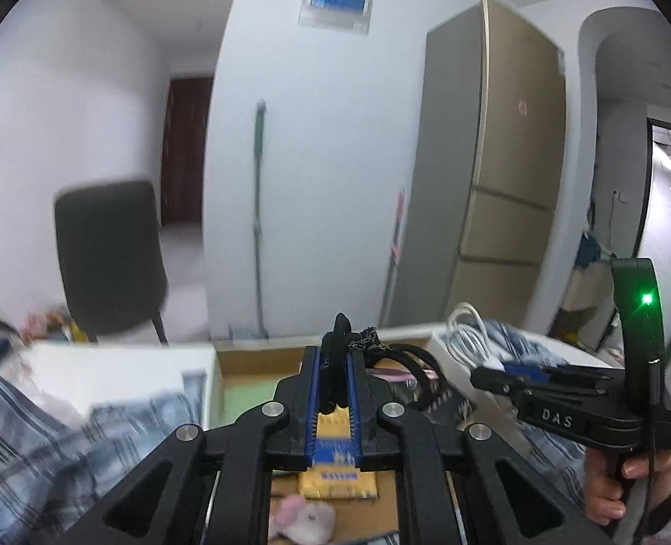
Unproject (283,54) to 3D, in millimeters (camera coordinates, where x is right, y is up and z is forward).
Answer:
(-223, 956, 946)

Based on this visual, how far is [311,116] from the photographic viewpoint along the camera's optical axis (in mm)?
1090

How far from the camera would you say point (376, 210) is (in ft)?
4.331

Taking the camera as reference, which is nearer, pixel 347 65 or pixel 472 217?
pixel 472 217

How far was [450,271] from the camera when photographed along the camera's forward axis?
39.34 inches

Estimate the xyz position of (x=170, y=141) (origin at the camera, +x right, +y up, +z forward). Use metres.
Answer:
(-2.218, 1.797, 3.036)

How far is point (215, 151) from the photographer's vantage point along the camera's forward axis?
3.447 feet

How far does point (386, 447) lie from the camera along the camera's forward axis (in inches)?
2.63

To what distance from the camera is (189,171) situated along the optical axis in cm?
324.4

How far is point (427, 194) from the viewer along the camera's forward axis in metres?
1.157

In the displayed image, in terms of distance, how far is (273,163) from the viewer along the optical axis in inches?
44.65

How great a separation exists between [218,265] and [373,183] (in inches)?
32.23

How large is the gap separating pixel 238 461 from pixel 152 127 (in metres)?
3.916

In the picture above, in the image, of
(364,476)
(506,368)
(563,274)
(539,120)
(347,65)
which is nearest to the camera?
(364,476)

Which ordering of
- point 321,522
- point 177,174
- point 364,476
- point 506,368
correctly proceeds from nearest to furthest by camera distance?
point 321,522 < point 364,476 < point 506,368 < point 177,174

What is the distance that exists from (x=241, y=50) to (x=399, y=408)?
4.477 ft

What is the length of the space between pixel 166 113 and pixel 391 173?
346.1 cm

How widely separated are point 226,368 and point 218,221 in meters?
1.058

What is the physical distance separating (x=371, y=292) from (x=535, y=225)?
0.890 metres

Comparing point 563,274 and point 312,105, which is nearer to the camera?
point 312,105

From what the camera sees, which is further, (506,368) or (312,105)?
(312,105)

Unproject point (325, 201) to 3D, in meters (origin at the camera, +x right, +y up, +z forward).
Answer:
(-0.044, 0.321, 1.250)

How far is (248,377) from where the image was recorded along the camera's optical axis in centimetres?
25.5
